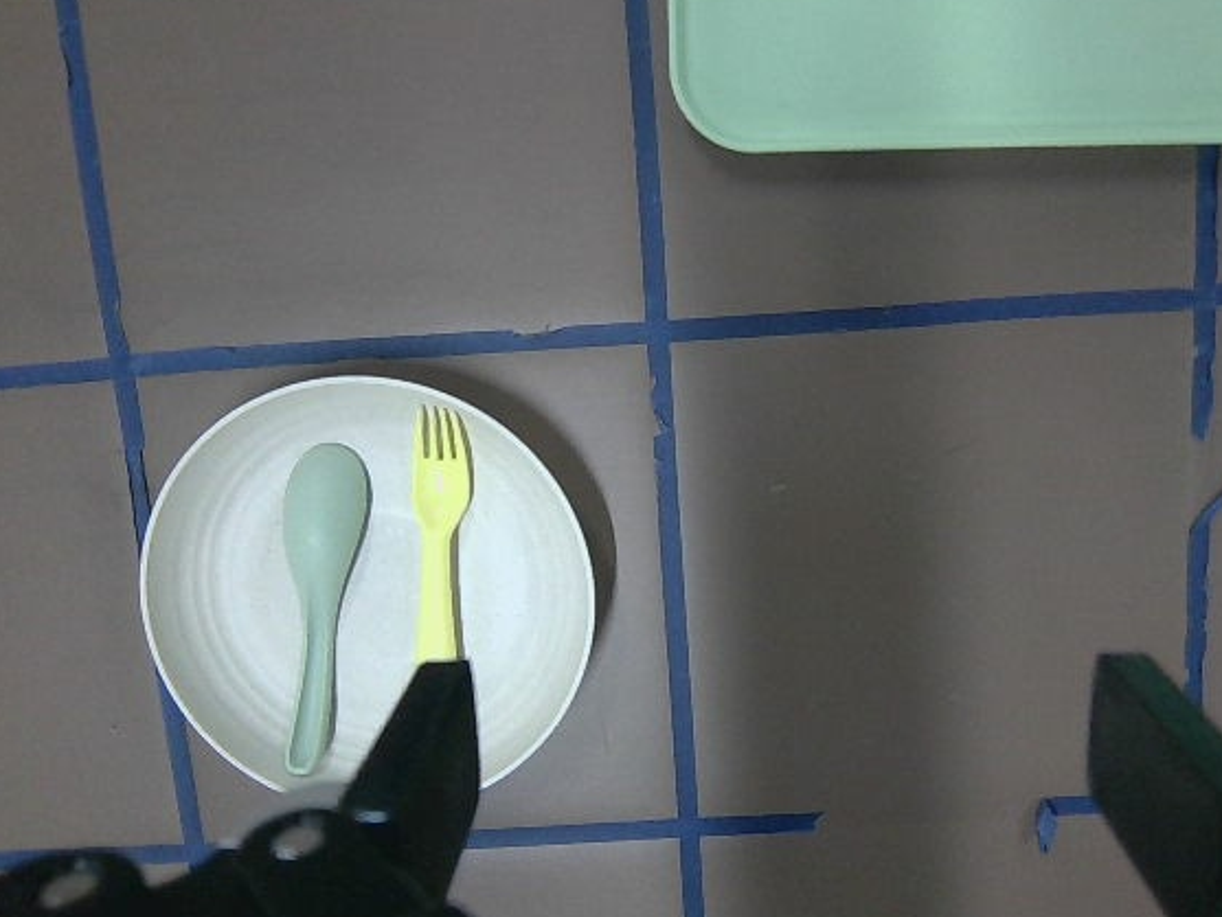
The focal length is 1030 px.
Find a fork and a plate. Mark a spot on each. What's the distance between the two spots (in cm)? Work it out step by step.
Fork: at (442, 483), depth ≈ 45.4 cm
Plate: at (222, 626), depth ≈ 46.9 cm
Gap in the image plane ≈ 12.3 cm
Depth gap = 46.9 − 45.4 = 1.5 cm
Total distance = √(gap in the image plane² + depth gap²) = √(12.3² + 1.5²) = 12.4 cm
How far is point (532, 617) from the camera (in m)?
0.47
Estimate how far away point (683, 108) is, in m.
0.42
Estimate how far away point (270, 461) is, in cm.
45.6
